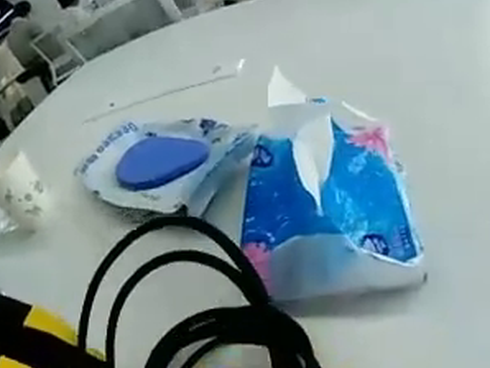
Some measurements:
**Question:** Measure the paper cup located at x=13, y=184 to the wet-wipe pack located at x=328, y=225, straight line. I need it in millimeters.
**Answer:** 335 millimeters

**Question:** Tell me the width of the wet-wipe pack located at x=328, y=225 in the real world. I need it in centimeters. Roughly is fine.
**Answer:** 11 centimeters

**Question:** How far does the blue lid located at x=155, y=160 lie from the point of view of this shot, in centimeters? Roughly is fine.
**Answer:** 33 centimeters

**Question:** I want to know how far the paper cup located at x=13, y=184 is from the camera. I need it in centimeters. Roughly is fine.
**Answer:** 30 centimeters

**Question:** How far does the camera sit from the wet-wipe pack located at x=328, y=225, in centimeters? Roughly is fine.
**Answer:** 18 centimeters

